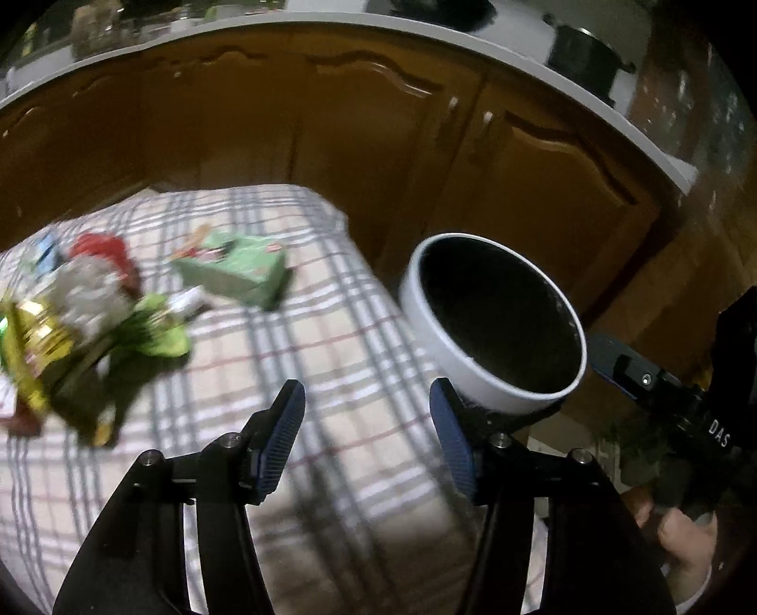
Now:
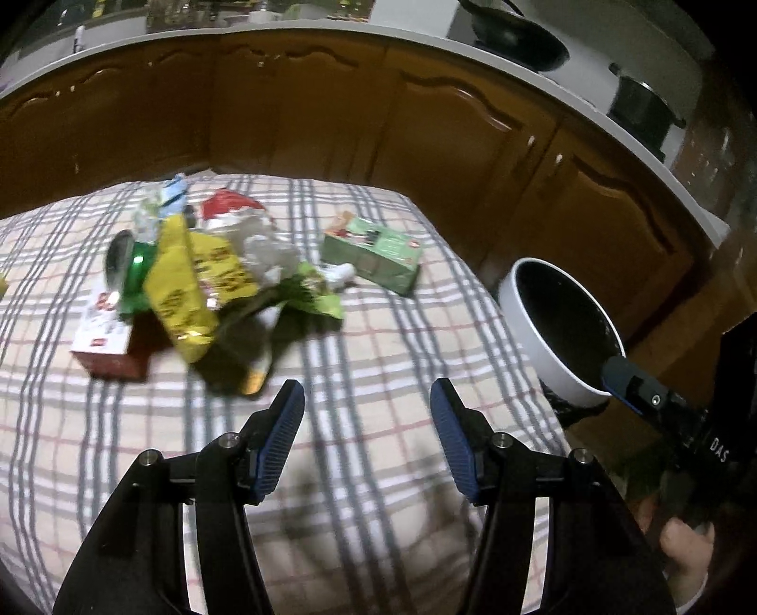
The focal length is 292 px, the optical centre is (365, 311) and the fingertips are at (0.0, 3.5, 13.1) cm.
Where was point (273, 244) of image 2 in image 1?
[89, 294]
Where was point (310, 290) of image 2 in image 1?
[154, 326]
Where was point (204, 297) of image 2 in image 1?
[27, 366]
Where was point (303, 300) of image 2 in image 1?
[139, 342]
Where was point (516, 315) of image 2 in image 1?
[415, 311]
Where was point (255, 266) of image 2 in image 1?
[75, 321]
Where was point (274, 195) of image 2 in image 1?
[151, 218]
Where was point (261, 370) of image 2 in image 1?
[107, 422]
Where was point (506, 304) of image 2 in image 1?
[405, 298]
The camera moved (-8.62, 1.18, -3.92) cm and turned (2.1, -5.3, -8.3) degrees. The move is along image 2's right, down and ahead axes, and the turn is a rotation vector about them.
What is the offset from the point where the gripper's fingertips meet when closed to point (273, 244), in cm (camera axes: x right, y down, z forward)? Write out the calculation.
Match in image 1: (89, 294)
Lens distortion: too large to triangulate
Depth by eye ≈ 15.9 cm
Right of the camera ≈ -5.3 cm
Down from the camera ≈ -3.8 cm
Offset = (right, down, depth) − fingertips = (-5.3, -3.8, 15.9) − (0.0, 3.5, 13.1) = (-5.3, -7.3, 2.8) cm
Between the fingers? no
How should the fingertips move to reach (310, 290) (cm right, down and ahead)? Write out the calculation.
Match in image 1: (154, 326)
Lens distortion: too large to triangulate
Depth by eye ≈ 20.3 cm
Right of the camera = (x − centre x) × depth / focal length = (310 − 365) × 20.3 / 292 = -3.8 cm
Down from the camera = (y − centre y) × depth / focal length = (290 − 311) × 20.3 / 292 = -1.5 cm
Offset = (right, down, depth) − fingertips = (-3.8, -1.5, 20.3) − (0.0, 3.5, 13.1) = (-3.8, -5.0, 7.2) cm
Between the fingers? no
